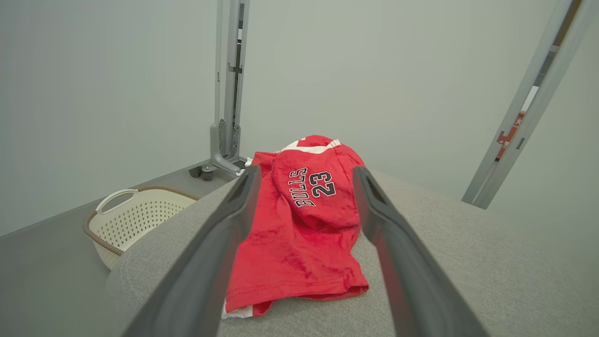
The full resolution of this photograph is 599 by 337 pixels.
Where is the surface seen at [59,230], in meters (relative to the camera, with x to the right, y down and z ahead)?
(-0.719, 0.215, 0.651)

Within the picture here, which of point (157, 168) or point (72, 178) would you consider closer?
point (72, 178)

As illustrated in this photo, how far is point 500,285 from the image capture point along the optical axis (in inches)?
10.90

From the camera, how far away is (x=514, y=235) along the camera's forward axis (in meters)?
0.386

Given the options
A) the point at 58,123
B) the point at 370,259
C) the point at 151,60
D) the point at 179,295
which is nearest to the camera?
the point at 179,295

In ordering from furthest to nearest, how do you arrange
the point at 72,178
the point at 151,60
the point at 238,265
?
the point at 151,60, the point at 72,178, the point at 238,265

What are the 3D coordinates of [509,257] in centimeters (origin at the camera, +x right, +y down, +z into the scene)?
(31.7, 14.7, 32.5)

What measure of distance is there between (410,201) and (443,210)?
63 millimetres

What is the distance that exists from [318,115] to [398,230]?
2.856ft

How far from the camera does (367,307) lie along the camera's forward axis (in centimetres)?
23.9

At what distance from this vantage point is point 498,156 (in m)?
0.684

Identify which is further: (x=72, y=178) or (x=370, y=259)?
(x=72, y=178)

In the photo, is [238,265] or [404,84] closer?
[238,265]

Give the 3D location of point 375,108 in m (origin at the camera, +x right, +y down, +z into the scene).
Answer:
(0.276, -0.183, 0.813)

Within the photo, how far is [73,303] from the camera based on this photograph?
0.496 m

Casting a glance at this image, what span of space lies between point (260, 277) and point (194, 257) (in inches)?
7.79

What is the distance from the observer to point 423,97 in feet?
2.405

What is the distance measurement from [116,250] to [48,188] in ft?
1.061

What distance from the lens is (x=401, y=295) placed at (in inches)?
2.42

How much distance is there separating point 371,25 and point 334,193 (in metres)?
0.674

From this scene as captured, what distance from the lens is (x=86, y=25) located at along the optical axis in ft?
1.812

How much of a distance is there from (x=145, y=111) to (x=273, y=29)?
56.4cm

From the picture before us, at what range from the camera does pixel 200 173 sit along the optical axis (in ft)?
3.578
